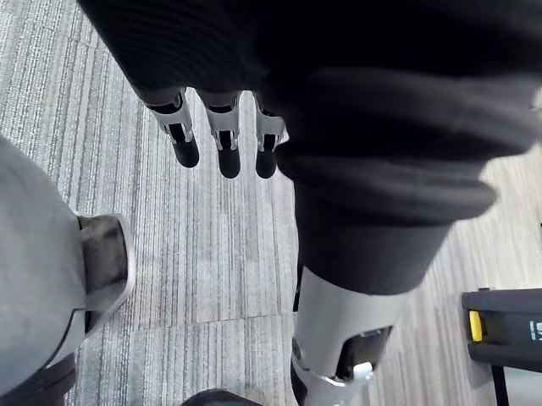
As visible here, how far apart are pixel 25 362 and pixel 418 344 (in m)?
0.89

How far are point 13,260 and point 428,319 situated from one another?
960 mm

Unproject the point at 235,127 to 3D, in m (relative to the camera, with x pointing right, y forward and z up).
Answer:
(-0.023, 0.143, 0.046)

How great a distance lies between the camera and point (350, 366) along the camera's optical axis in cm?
8.0

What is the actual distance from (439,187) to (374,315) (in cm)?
3.7

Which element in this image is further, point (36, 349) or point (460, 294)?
point (460, 294)

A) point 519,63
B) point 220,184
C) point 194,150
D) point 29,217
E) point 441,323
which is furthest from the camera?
point 441,323

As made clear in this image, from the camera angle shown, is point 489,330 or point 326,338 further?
point 489,330

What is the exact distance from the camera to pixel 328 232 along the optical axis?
60 mm

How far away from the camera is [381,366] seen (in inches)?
25.22

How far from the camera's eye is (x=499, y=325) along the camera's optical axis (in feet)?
3.25

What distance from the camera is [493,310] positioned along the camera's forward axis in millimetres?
1005

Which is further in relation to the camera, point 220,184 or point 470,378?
point 470,378

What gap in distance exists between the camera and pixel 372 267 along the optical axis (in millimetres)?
60

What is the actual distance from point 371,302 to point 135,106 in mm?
467

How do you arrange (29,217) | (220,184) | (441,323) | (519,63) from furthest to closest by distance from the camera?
(441,323)
(220,184)
(29,217)
(519,63)

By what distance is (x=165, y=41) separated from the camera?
0.06m

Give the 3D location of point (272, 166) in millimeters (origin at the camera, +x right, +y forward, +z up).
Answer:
(-4, 173, 30)

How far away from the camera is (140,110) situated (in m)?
0.41

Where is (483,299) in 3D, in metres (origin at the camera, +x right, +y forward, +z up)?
(0.828, 1.025, -0.356)

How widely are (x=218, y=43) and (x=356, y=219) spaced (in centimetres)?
4.9

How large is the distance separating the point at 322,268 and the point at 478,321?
127.2cm

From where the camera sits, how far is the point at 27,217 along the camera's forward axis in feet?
0.31
